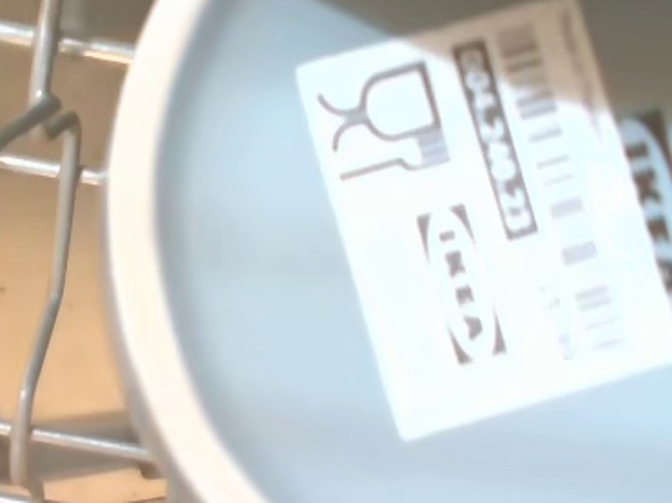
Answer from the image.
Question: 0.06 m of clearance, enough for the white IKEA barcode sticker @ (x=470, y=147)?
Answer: Yes

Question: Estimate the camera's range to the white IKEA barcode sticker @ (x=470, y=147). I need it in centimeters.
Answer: About 9.4 cm

